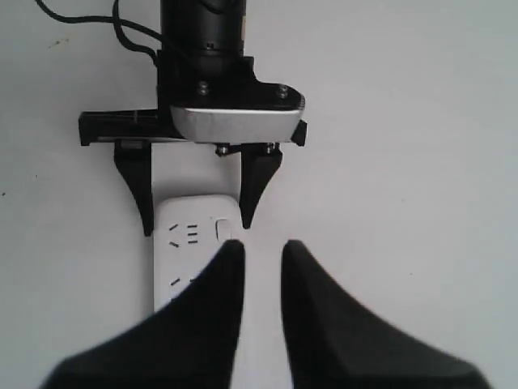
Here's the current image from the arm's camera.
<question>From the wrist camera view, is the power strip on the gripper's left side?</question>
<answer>yes</answer>
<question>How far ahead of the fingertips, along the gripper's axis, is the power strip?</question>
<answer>For the fingertips to be even with the power strip, the arm must advance 7.4 inches.</answer>
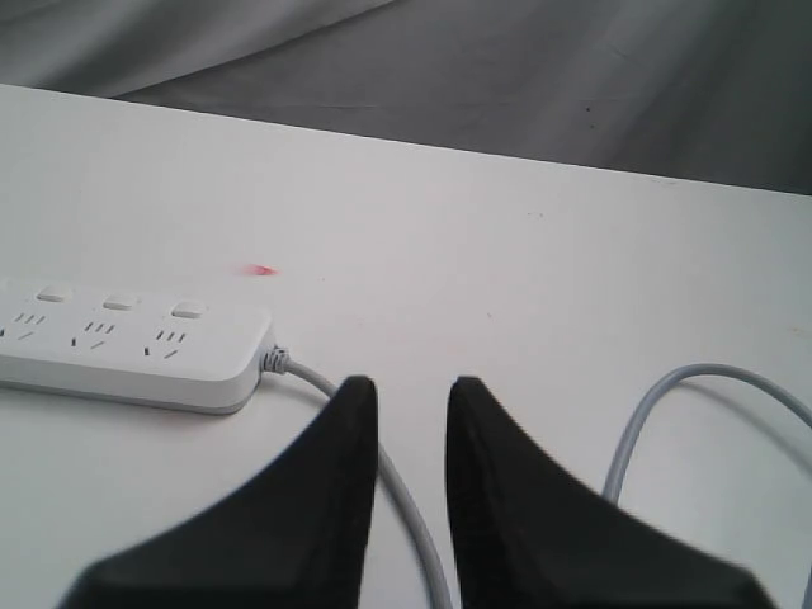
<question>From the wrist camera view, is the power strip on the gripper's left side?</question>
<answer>yes</answer>
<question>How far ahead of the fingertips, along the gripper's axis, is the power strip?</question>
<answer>For the fingertips to be even with the power strip, the arm must advance 8.5 inches.</answer>
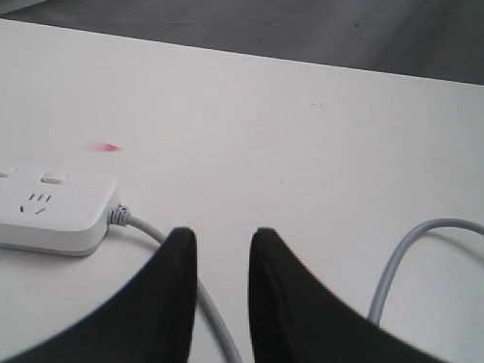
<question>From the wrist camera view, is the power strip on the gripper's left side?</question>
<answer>yes</answer>
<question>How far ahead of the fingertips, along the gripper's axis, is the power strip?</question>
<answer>For the fingertips to be even with the power strip, the arm must advance 8.4 inches.</answer>
